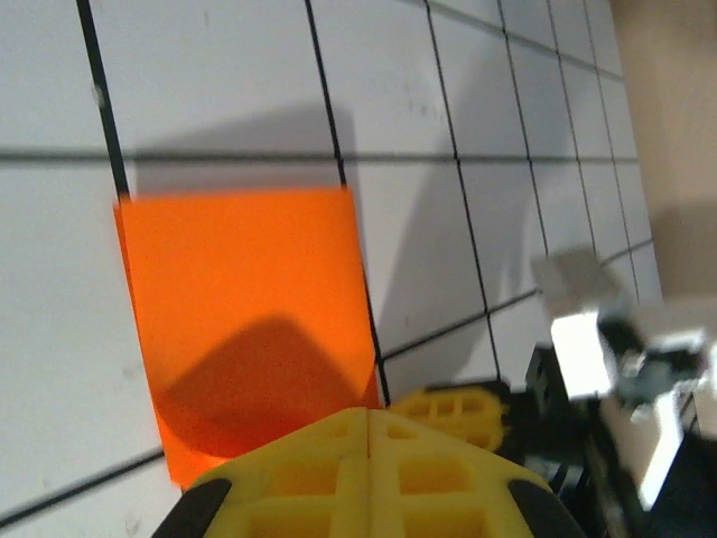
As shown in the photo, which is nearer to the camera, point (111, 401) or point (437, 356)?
point (111, 401)

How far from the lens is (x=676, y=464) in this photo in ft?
0.54

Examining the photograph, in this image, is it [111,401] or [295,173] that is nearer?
[111,401]

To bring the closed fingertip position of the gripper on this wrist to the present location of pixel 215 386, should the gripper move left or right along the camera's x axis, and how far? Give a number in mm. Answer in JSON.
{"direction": "left", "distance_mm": 52}

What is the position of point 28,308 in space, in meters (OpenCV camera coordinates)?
(-0.095, 0.011, 0.127)

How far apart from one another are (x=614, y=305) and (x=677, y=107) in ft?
1.88

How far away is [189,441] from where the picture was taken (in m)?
0.15

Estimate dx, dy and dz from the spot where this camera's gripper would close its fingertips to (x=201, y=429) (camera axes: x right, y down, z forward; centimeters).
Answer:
(-5.6, 2.1, 6.2)

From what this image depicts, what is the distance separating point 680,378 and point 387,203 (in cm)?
14.7

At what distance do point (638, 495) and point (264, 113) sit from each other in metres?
0.20

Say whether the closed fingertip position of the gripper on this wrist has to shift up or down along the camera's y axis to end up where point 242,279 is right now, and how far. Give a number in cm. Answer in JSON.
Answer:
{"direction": "up", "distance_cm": 3.1}

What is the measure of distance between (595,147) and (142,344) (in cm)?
46.4

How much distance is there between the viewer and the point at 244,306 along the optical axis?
0.17 m

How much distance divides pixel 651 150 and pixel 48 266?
67.2cm

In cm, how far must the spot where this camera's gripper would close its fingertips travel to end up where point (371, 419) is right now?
1.1

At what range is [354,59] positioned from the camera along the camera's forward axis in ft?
0.75

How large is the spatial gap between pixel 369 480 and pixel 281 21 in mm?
201

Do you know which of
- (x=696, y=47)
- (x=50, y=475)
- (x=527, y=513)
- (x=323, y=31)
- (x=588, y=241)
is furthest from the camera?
(x=696, y=47)

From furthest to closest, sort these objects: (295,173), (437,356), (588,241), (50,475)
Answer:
(588,241)
(437,356)
(295,173)
(50,475)

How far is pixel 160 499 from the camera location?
0.14m

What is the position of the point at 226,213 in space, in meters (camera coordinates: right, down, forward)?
(-0.048, -0.022, 0.166)

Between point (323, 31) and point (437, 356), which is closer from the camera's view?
point (323, 31)

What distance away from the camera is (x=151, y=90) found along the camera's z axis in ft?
0.52

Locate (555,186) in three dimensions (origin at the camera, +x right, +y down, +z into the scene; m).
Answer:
(0.168, -0.072, 0.373)

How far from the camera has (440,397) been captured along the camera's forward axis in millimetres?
201

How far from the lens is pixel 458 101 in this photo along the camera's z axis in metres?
0.29

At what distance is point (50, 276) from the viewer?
0.13 m
